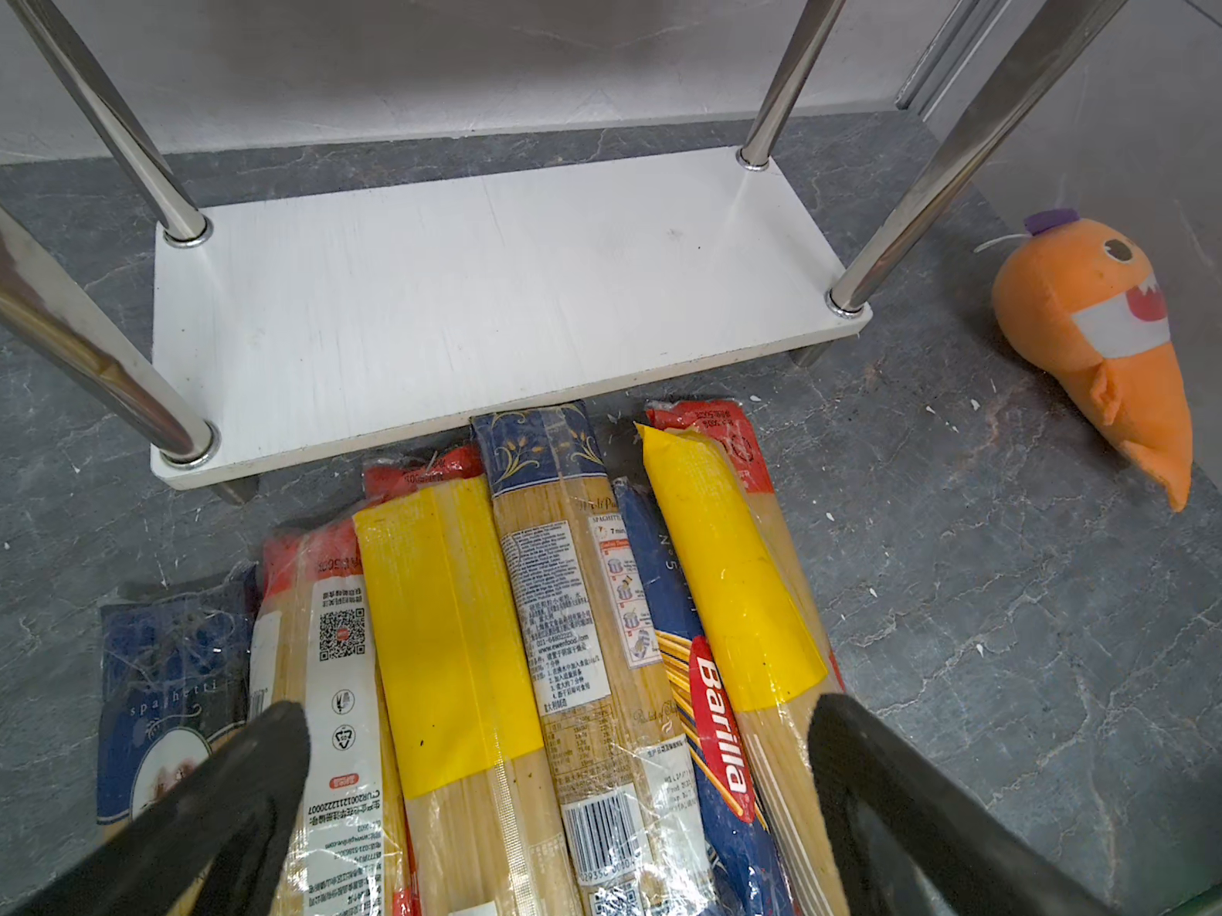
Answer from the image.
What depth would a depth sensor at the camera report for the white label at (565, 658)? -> 0.264 meters
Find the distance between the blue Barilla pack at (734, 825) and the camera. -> 0.256 meters
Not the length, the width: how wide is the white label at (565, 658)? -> 0.037 meters
